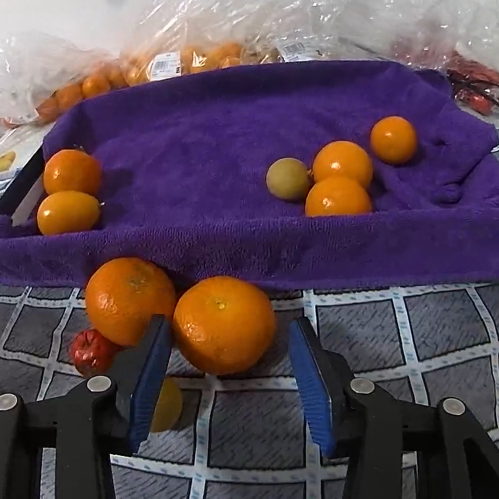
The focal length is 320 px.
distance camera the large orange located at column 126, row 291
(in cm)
12.2
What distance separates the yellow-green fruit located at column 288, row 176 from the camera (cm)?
16.7
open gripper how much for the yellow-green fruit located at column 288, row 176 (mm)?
24
